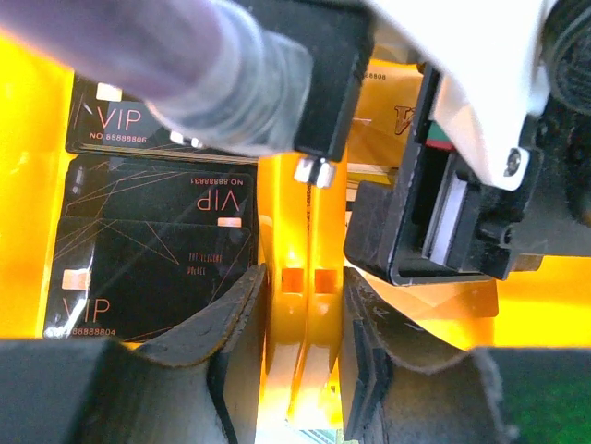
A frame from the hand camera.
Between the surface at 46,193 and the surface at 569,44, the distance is 21 cm.
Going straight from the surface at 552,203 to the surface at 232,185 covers 14 cm.
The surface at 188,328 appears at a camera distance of 8 cm.
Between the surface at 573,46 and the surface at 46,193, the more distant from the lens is the surface at 46,193.
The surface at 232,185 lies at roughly 20 cm from the camera.
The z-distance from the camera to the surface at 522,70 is 8 cm.
